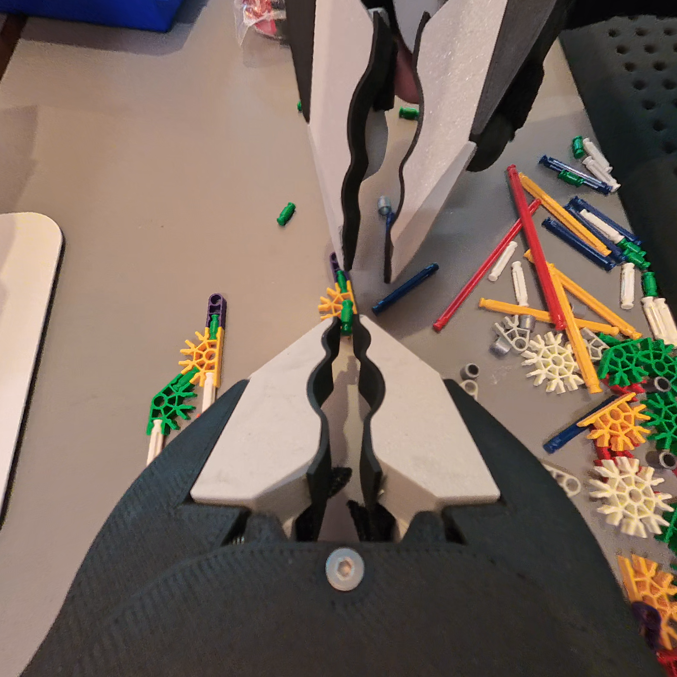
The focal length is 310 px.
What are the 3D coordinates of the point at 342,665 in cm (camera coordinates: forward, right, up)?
(3.8, 0.1, -4.2)

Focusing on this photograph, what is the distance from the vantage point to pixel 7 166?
10.12 inches

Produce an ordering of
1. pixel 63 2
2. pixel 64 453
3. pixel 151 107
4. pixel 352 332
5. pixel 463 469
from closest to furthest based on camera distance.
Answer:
pixel 463 469 → pixel 352 332 → pixel 64 453 → pixel 151 107 → pixel 63 2

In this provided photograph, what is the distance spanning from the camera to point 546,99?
27.1 cm

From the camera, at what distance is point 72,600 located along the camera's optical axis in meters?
0.048

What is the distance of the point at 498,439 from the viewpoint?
73 millimetres

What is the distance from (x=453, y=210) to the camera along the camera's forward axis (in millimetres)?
233

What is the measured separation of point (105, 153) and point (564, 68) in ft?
1.301

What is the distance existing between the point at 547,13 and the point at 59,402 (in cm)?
28.0

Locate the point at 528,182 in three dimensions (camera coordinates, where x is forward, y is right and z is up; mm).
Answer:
(232, 142, 113)

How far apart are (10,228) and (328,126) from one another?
246 millimetres

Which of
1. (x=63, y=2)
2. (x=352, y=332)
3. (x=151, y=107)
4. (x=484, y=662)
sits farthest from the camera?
(x=63, y=2)

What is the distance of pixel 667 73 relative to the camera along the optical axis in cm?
24.7

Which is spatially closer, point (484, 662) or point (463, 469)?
point (484, 662)

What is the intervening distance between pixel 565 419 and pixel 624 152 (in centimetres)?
20.9

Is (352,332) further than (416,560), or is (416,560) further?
(352,332)

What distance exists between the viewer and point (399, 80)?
15.7 cm

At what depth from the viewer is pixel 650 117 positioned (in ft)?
0.760

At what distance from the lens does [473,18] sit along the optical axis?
10.3 cm

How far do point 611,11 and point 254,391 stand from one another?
287 mm

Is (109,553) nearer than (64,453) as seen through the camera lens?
Yes

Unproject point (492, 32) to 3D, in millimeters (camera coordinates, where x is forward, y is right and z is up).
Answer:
(102, 49, 96)

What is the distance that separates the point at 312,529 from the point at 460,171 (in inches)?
7.10
